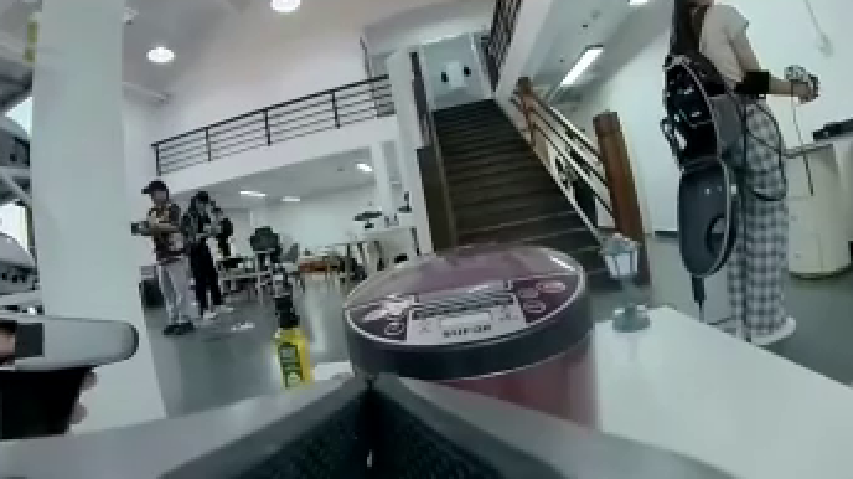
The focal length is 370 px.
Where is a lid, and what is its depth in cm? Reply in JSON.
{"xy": [492, 308], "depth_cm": 27.4}
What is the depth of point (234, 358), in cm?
276.9
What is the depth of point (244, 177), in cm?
746.2
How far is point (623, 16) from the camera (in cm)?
345.3
